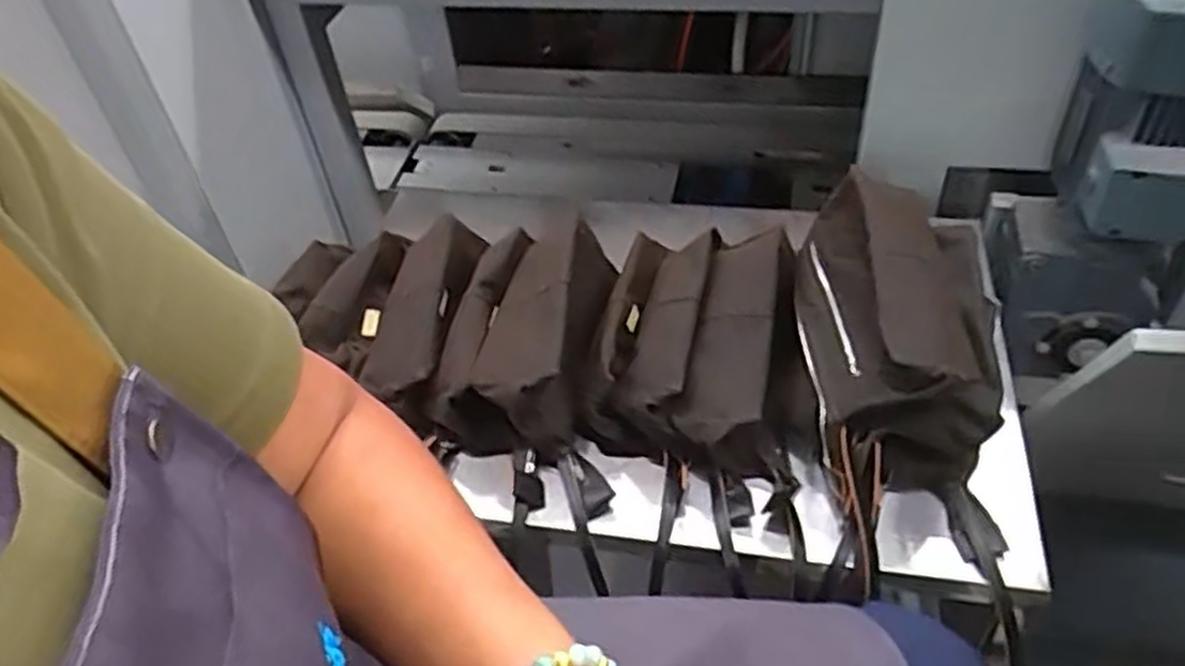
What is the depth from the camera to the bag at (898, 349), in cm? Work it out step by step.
Edges: (855, 170), (919, 489)
Actual span across the view ~ 27.7 cm
Apparent span = sqrt((919 - 855)**2 + (489 - 170)**2) = 325 px
Focal length ~ 850 px
Depth = focal length * actual span / apparent span = 850 * 27.7 / 325 = 72.4 cm
